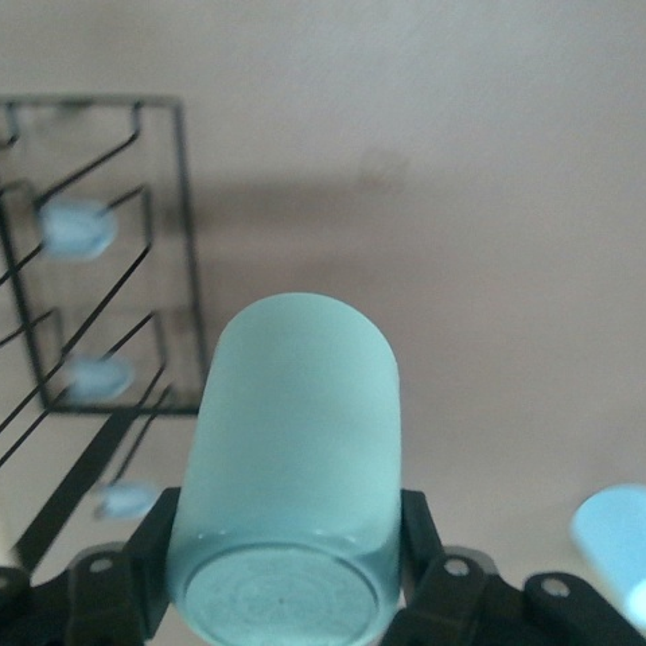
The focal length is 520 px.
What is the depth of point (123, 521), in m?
0.459
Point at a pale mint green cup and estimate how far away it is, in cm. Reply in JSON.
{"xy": [284, 552], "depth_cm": 11.8}
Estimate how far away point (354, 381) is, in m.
0.158
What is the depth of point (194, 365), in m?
0.398
